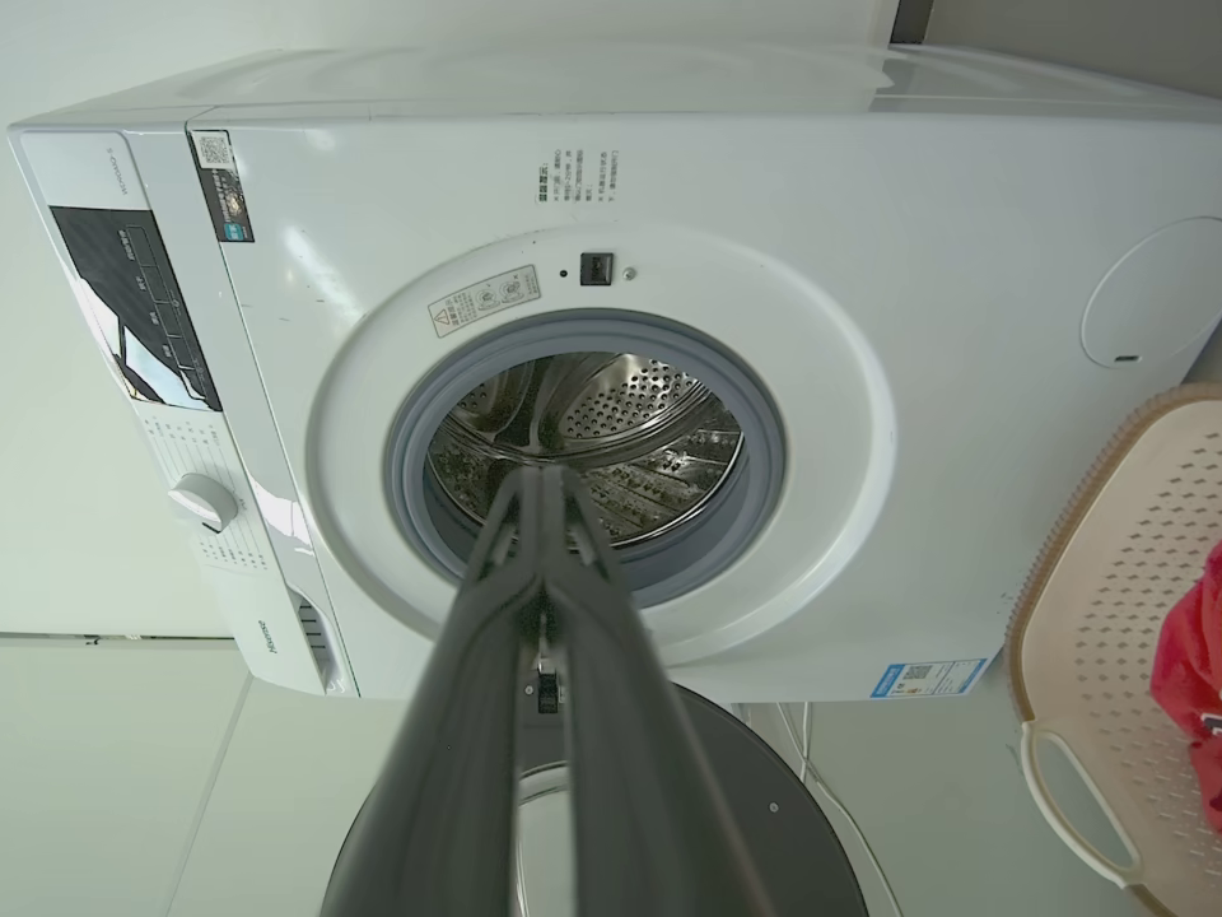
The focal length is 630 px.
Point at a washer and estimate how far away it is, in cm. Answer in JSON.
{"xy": [768, 278], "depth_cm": 42.1}
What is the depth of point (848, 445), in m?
0.510
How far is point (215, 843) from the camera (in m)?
1.235
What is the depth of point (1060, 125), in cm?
35.6
